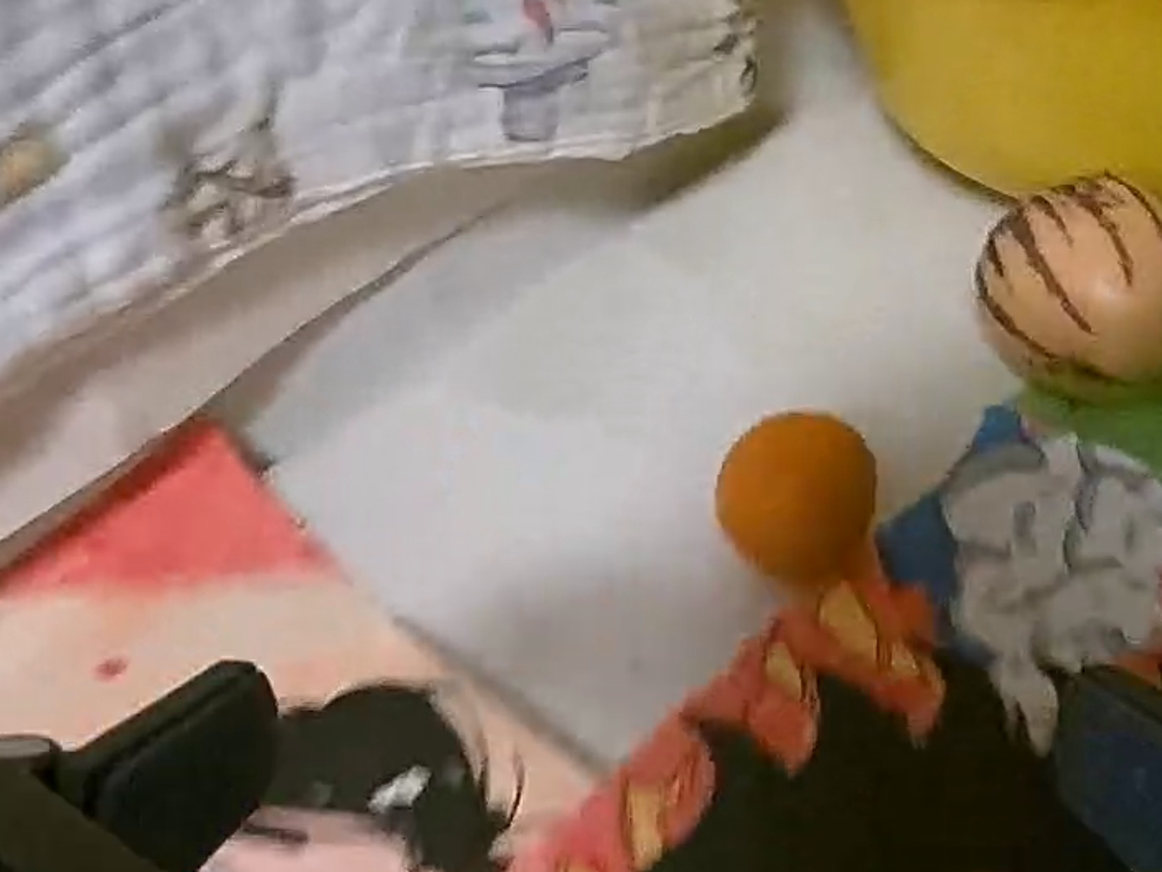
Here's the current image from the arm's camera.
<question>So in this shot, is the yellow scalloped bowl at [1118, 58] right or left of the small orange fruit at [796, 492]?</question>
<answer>right</answer>
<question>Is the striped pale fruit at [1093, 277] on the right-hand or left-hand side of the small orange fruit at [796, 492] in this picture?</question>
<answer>right</answer>
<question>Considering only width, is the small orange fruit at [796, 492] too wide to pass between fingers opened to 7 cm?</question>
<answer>no</answer>
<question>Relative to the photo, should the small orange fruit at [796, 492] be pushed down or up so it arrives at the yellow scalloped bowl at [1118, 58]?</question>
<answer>up</answer>
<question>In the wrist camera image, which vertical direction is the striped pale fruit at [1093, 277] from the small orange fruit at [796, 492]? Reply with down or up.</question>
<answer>up</answer>
